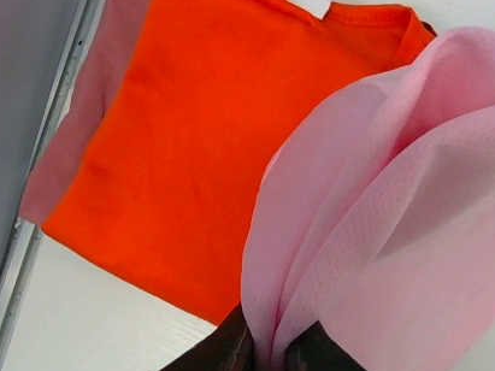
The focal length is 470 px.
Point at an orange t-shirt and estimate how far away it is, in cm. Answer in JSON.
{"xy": [231, 65], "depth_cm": 28.2}
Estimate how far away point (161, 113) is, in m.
0.292
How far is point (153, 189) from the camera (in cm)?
29.4
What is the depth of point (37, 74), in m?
0.382
